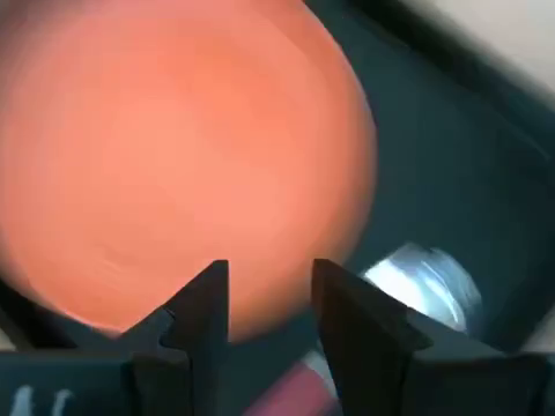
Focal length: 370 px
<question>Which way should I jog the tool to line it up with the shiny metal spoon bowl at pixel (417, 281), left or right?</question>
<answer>right</answer>
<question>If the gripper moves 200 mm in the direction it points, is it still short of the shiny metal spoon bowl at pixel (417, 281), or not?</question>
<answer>nope</answer>
